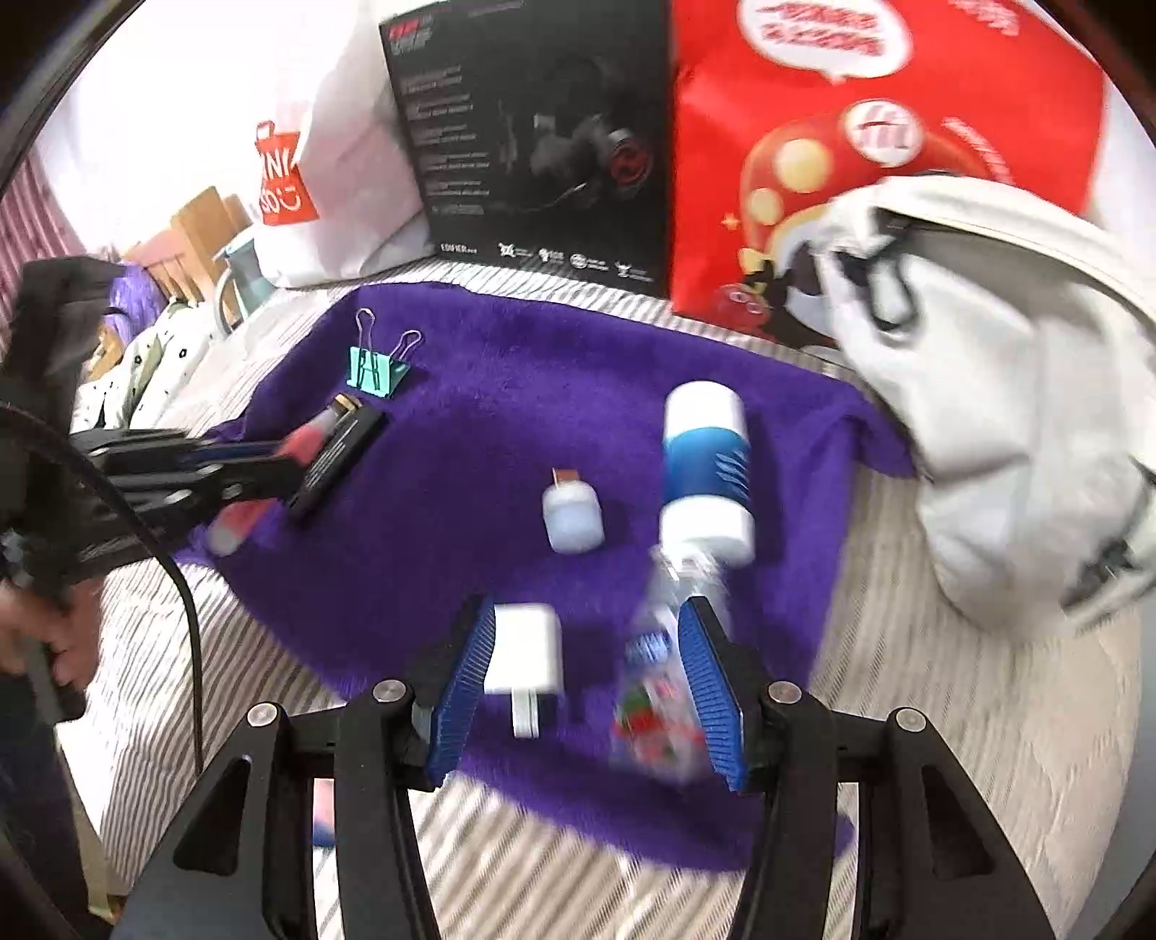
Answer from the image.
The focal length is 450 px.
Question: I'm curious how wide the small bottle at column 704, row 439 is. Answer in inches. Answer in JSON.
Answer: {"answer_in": 1.3}

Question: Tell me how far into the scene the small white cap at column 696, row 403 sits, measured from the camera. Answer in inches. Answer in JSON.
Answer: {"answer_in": 7.2}

